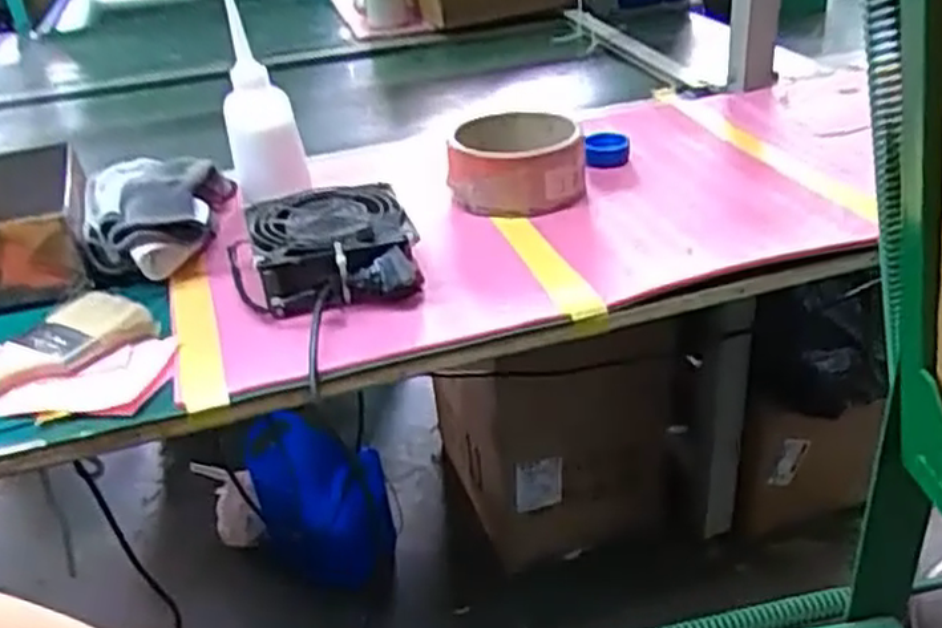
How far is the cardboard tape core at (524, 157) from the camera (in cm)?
82.9
